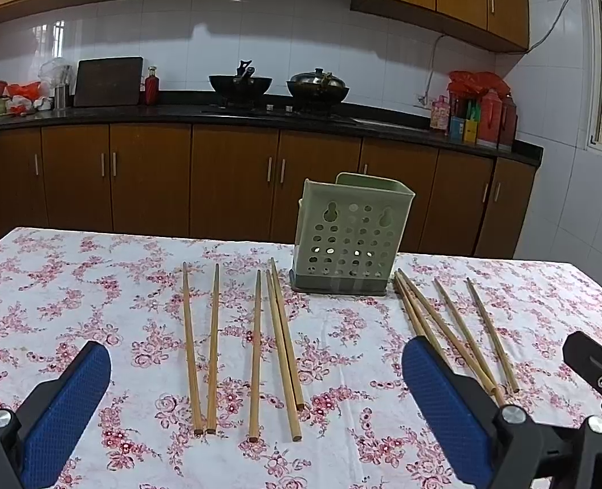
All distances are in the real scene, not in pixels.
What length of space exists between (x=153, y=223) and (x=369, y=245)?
53.61 inches

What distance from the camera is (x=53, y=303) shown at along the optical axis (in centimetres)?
32.7

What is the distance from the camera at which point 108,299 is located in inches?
14.26

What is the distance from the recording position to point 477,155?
166.9 cm

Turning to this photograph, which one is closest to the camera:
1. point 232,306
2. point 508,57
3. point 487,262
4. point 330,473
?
point 330,473

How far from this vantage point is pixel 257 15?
5.655 ft

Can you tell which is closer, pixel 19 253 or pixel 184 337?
pixel 184 337

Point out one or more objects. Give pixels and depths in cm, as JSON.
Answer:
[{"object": "floral tablecloth", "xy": [144, 470], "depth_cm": 18.8}, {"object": "green perforated utensil holder", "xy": [346, 236], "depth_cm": 42.3}]

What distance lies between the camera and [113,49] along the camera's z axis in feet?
5.390

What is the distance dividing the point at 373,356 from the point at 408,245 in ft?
5.098

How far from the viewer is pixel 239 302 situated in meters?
0.404

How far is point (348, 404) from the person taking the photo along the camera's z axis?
0.282 meters

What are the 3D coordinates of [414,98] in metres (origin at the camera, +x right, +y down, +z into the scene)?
(0.753, -0.932, 2.059)

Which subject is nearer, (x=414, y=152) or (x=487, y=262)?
(x=487, y=262)

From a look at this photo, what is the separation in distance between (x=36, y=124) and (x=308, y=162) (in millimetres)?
1314

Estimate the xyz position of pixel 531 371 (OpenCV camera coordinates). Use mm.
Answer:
(281, 150, 335)

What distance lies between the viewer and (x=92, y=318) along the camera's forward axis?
32.4 cm

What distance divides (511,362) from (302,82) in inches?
62.70
